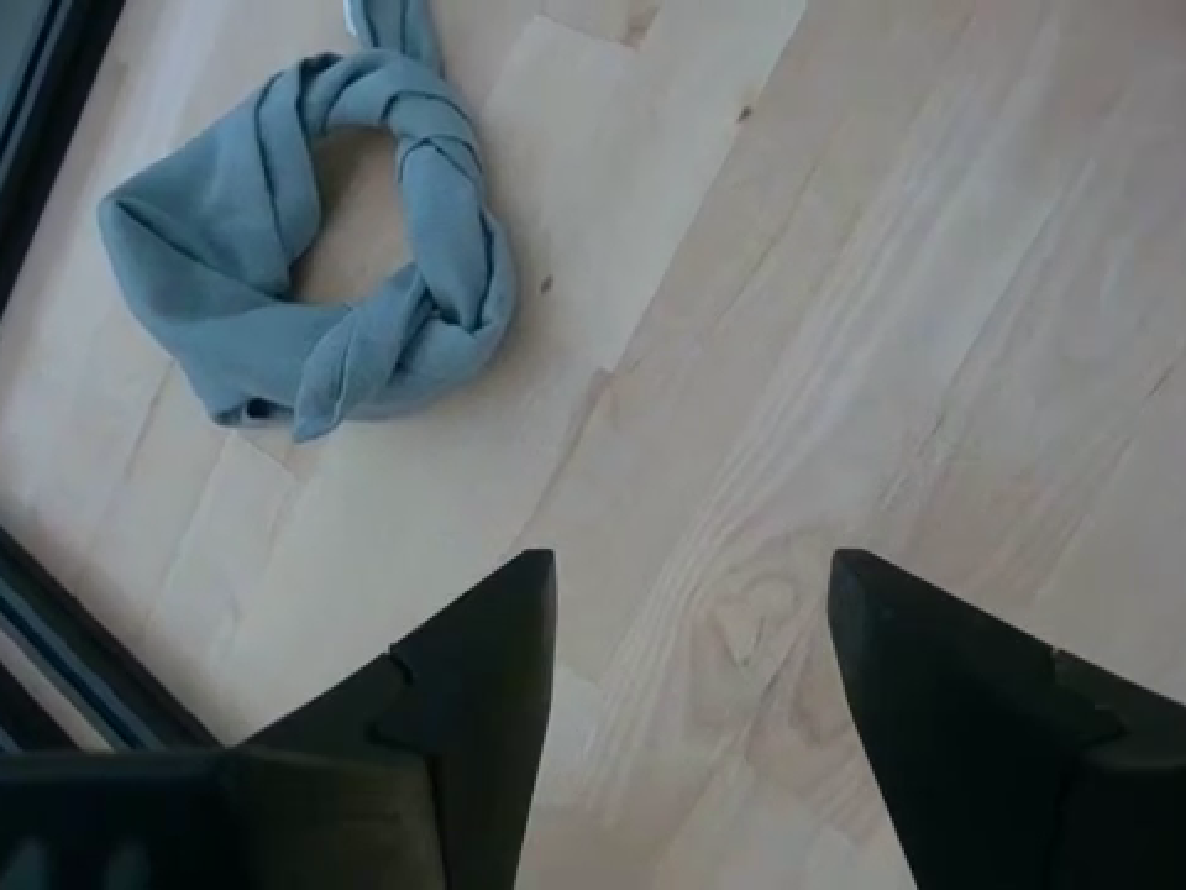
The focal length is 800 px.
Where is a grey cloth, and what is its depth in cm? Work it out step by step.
Pixel: (211, 221)
Opposite edges: (128, 301), (480, 169)
Span in pixels = √((480 - 128)² + (301 - 169)²) = 376 px
Physical span ≈ 12.8 cm
Distance from the camera = focal length · physical span / span in pixels = 800 · 12.8 / 376 = 27.2 cm
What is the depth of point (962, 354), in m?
0.225
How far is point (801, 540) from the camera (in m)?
0.240
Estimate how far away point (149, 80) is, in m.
0.352
